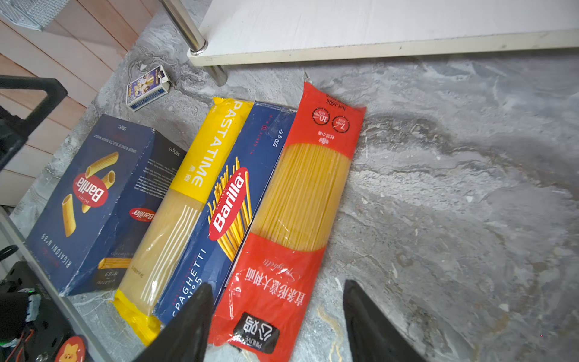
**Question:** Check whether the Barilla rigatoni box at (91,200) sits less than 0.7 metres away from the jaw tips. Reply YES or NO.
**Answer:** YES.

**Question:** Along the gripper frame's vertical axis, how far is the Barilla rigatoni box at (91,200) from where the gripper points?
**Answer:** Down 0.053 metres.

